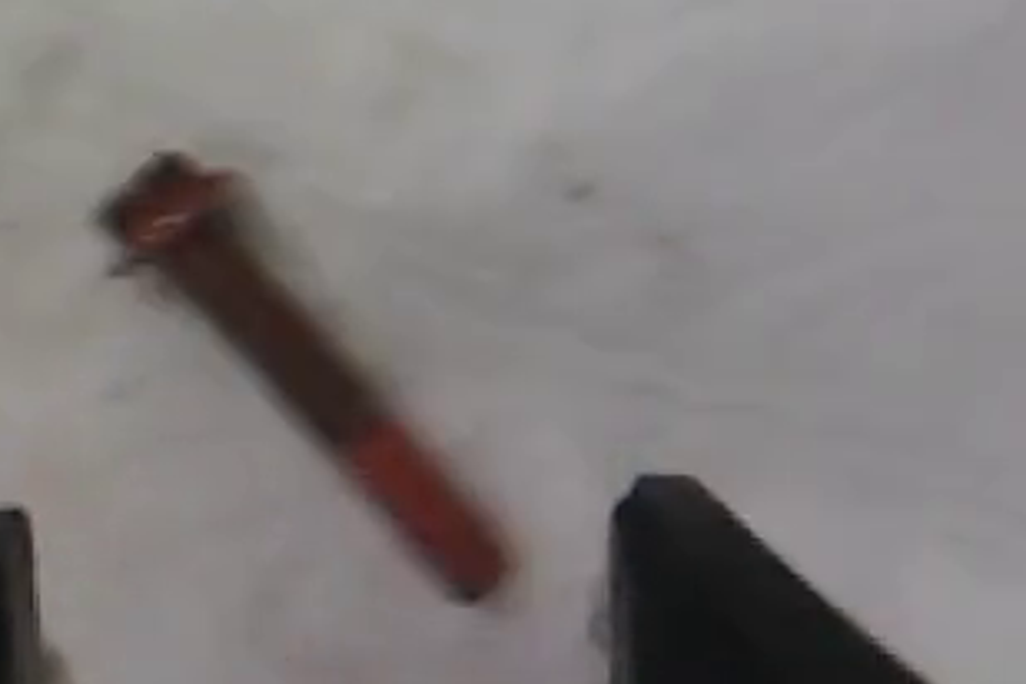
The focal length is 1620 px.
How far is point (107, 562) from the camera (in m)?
0.207
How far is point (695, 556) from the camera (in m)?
0.101
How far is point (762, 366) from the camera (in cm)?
20.6
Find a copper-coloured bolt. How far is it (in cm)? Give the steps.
Pixel: (171, 217)
Edges: (137, 174), (507, 555)
Size in the image = √((507 - 137)² + (555 - 174)²) = 531 px
Actual size ≈ 6.7 cm
Depth = focal length · actual size / size in the image = 1620 · 6.7 / 531 = 20.4 cm
